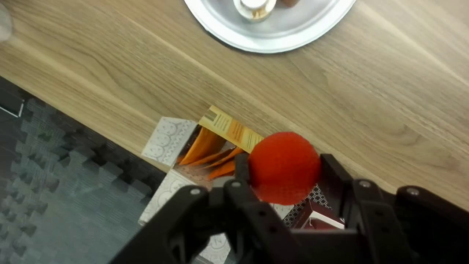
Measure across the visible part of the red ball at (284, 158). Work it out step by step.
Real size: about 4.4 cm
Edges: (282, 132), (288, 205)
Apparent size = sqrt((288 - 282)^2 + (205 - 132)^2) = 73 px
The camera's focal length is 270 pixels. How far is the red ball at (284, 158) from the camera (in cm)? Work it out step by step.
Depth = focal length * real size / apparent size = 270 * 4.4 / 73 = 16.3 cm
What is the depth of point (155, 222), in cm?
9.8
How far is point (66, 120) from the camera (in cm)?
56.3
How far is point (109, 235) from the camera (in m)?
0.507
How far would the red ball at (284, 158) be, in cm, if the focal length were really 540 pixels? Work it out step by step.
Depth = focal length * real size / apparent size = 540 * 4.4 / 73 = 32.5 cm
